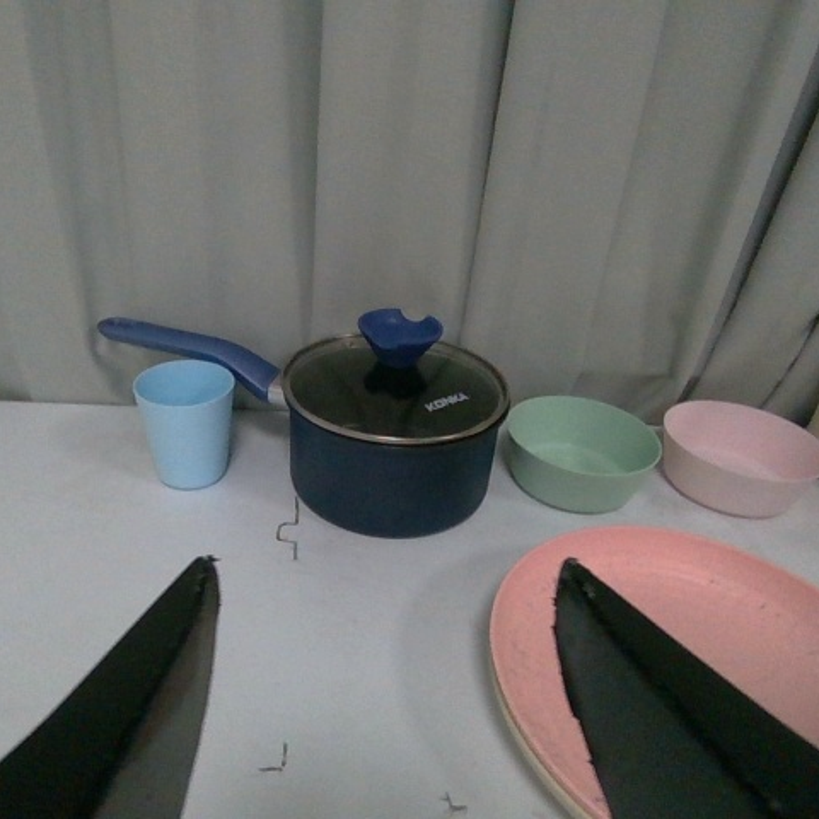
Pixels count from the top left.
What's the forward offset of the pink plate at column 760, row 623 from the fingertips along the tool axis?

~22.5 cm.

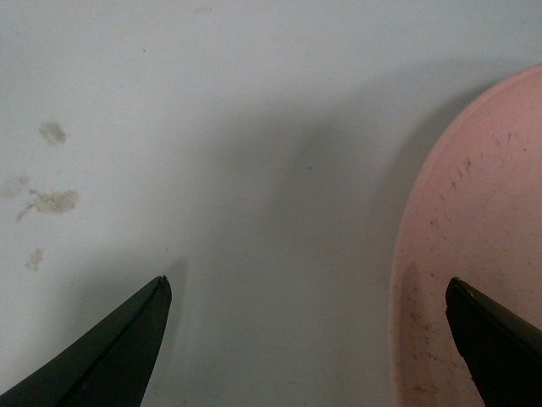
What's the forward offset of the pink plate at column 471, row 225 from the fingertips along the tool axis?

~2.8 cm.

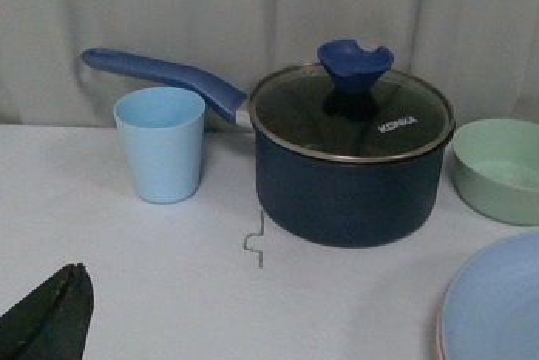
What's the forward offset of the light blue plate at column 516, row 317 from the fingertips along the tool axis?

~23.2 cm.

